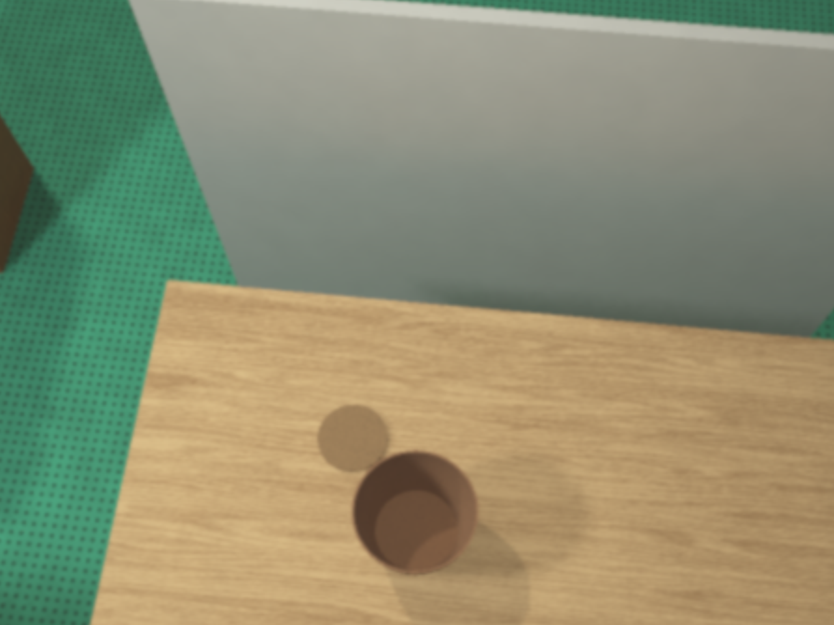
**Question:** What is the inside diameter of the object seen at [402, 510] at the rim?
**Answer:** 13.8 centimeters.

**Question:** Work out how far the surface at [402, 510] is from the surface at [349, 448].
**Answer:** 10.3 centimeters.

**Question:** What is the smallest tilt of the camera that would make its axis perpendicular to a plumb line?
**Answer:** 63 degrees.

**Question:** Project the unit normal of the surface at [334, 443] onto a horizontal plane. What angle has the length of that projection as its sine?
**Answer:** 0 degrees.

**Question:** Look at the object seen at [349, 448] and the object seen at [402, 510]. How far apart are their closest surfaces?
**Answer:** 4.5 centimeters.

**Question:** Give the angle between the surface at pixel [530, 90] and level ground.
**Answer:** 90 degrees.

